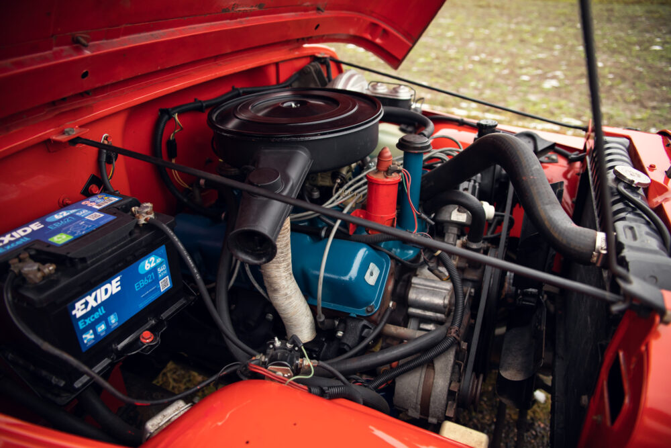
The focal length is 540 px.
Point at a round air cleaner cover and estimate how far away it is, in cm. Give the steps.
Location: (297, 125)
Edge pixels: (210, 126), (376, 123)
Size in pixels = √((376 − 210)² + (126 − 123)²) = 166 px
Physical size ≈ 32.7 cm
Distance = focal length × physical size ÷ size in pixels = 540 × 32.7 ÷ 166 = 106.4 cm
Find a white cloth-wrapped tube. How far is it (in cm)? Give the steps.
Location: (288, 290)
Edge pixels: (285, 220), (302, 341)
Size in pixels = √((302 − 285)² + (341 − 220)²) = 122 px
Physical size ≈ 23.2 cm
Distance = focal length × physical size ÷ size in pixels = 540 × 23.2 ÷ 122 = 102.7 cm
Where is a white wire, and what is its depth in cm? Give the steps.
Location: (323, 260)
Edge pixels: (317, 318), (354, 197)
Size in pixels = √((354 − 317)² + (318 − 197)²) = 127 px
Physical size ≈ 24.5 cm
Distance = focal length × physical size ÷ size in pixels = 540 × 24.5 ÷ 127 = 104.2 cm
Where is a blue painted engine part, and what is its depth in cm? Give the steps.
Location: (307, 251)
Edge pixels: (176, 233), (384, 285)
Size in pixels = √((384 − 176)² + (285 − 233)²) = 214 px
Physical size ≈ 43.9 cm
Distance = focal length × physical size ÷ size in pixels = 540 × 43.9 ÷ 214 = 110.8 cm
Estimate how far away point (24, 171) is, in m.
0.917
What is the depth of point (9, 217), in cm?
90.1
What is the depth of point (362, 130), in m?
1.051
